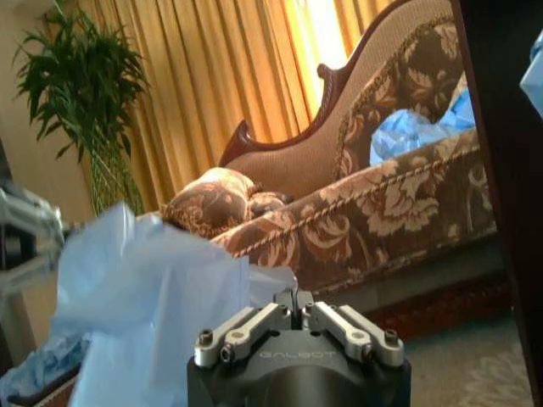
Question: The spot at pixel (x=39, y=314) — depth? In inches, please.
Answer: The spot at pixel (x=39, y=314) sits about 78.0 in away.

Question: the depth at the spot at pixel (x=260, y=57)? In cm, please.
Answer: It's 235.6 cm away.

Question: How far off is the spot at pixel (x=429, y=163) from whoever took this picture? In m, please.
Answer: The camera is 0.757 m from the spot at pixel (x=429, y=163).

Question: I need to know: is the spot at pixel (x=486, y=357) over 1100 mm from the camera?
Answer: no

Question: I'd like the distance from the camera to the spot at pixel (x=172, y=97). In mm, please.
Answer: Approximately 2562 mm.

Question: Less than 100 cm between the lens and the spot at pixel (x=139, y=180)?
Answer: no

